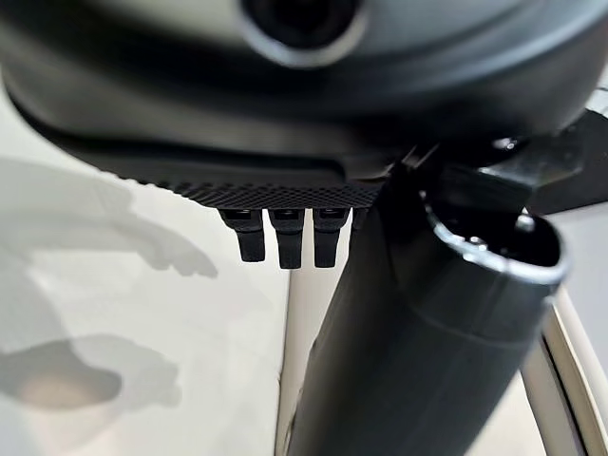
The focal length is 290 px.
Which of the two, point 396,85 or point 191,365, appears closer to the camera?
point 396,85

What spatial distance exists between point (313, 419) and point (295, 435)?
0.052 ft

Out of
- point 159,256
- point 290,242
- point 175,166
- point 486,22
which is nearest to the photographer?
point 486,22

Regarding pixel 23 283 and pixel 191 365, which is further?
pixel 191 365

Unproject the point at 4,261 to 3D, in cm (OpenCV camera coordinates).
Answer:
(-17.3, 1.3, 15.7)

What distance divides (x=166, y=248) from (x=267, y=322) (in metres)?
0.186

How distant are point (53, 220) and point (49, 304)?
5.2 cm

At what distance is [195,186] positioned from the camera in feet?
0.242

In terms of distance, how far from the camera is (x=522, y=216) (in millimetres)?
59

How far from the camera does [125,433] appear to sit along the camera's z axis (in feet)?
0.648

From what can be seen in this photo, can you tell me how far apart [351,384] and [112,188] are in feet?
0.773

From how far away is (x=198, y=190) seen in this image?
0.077 metres

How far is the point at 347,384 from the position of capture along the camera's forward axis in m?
0.064

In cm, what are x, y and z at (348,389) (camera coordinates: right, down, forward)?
(0.7, 3.4, 6.4)

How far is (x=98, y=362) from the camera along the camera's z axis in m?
0.191

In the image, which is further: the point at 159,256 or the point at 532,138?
the point at 159,256

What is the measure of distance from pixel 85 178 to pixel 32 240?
0.055 meters

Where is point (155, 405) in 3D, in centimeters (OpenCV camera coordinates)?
(-12.4, 12.7, 22.0)

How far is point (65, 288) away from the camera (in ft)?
0.594

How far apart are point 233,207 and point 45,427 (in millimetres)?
184

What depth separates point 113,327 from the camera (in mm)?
203

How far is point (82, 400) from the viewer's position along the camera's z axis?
0.178 metres

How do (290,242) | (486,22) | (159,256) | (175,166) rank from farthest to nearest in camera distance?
(159,256) > (290,242) > (175,166) > (486,22)
